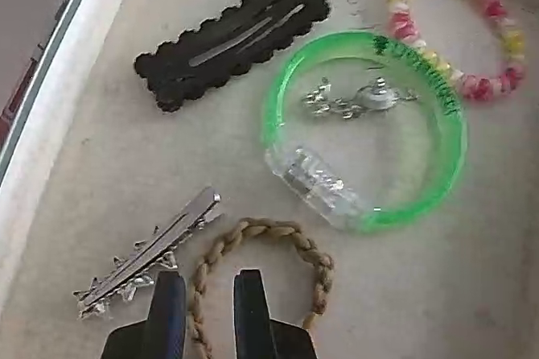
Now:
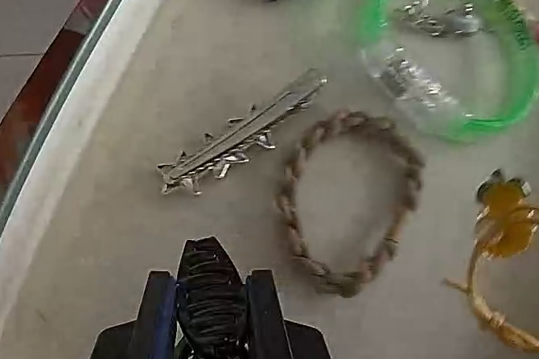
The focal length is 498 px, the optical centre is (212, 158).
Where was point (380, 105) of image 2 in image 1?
[286, 206]
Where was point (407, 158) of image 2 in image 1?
[314, 261]
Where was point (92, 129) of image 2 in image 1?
[15, 262]
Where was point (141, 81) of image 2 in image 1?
[53, 211]
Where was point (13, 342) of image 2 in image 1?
out of view
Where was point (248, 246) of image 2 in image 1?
out of view
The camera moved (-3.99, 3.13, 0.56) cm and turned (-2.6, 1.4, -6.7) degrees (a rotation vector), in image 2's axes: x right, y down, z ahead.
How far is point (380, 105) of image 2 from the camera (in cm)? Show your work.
Match in image 1: (286, 206)
Lens distortion: too large to triangulate
Estimated depth ≈ 17.1 cm
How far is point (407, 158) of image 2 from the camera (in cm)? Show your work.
Match in image 1: (314, 261)
Lens distortion: too large to triangulate
Estimated depth ≈ 16.4 cm
